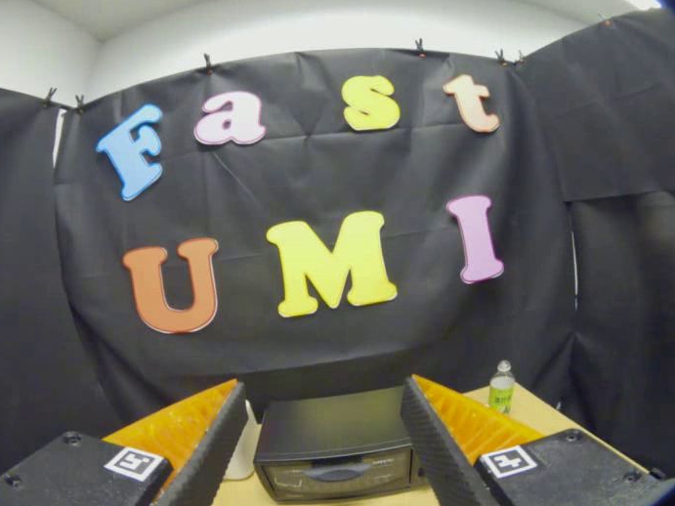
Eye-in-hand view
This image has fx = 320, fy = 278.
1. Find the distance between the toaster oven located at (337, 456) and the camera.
39.5 cm
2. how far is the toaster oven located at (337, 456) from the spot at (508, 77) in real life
151.0 cm
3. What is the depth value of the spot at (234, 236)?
86.9 cm
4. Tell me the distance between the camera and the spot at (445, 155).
94.4 cm
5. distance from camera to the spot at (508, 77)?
95.2 cm
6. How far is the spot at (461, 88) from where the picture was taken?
96.5 cm
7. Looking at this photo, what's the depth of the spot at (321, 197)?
91.3 cm
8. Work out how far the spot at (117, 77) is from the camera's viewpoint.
84.9 cm
